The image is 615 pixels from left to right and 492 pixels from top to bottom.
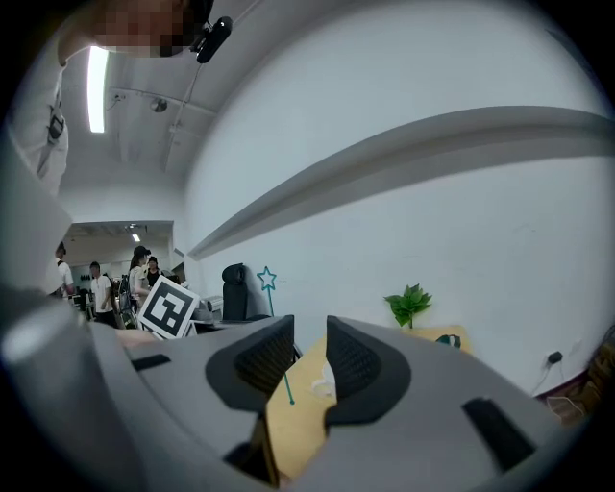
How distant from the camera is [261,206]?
0.918 meters

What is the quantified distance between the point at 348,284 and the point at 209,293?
2307 millimetres

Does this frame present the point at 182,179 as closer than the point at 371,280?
No

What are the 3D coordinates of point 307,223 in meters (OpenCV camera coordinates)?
(-0.005, -0.122, 0.805)

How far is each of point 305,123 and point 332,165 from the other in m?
0.270

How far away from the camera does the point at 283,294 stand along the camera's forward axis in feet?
3.144

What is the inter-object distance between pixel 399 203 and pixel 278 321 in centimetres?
63.6

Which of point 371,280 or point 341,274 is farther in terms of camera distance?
point 341,274

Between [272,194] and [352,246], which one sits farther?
[272,194]

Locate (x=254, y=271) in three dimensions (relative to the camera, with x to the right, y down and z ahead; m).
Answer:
(-0.453, 0.219, 1.147)

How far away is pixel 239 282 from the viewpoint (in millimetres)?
1090

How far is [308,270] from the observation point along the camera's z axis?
2.696 ft

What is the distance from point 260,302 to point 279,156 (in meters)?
1.072

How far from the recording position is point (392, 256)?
565mm

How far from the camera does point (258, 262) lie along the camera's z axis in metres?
1.097

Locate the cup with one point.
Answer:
(324, 383)

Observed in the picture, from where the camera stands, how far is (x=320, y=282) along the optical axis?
0.779m

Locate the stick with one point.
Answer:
(267,285)

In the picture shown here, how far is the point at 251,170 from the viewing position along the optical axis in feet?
2.736
